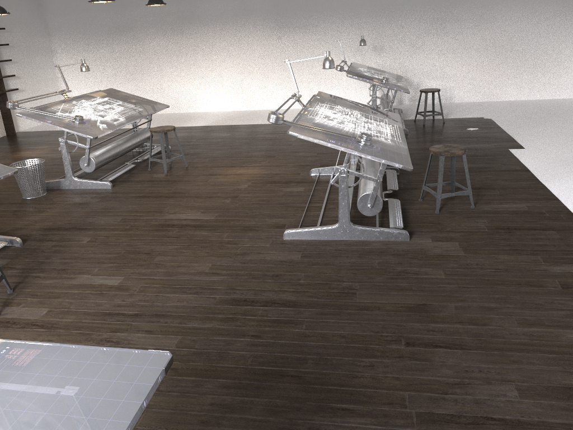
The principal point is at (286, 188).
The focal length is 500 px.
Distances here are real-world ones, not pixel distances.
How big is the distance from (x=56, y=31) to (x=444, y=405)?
10.8 metres

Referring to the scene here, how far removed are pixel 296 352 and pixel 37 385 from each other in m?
1.51

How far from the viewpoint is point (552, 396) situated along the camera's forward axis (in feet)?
7.18

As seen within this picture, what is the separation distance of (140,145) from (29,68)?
4.34 metres

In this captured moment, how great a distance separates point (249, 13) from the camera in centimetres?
960

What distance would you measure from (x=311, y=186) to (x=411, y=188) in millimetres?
1017

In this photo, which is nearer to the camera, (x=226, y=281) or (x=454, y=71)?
(x=226, y=281)

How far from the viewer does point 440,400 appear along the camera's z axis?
2208mm

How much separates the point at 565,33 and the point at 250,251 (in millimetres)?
7925

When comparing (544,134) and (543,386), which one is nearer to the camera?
(543,386)

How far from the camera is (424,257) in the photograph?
3.52 m

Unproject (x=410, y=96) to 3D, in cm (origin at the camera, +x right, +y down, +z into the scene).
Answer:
(240, -179, 959)

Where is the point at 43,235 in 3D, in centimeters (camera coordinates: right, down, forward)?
(-214, 41, 436)

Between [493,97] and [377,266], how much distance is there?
23.4 ft

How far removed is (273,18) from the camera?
955cm

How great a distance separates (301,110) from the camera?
4250 millimetres

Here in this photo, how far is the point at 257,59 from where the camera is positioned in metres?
9.86

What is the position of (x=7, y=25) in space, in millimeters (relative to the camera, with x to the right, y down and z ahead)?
(-5230, -3066, 9291)

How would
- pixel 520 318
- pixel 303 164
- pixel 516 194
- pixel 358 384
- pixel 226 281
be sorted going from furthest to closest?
pixel 303 164
pixel 516 194
pixel 226 281
pixel 520 318
pixel 358 384

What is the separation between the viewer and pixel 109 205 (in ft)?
16.5

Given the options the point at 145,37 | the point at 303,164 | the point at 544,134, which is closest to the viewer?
the point at 303,164

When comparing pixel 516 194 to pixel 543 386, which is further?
pixel 516 194

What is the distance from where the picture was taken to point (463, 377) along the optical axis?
7.66 feet
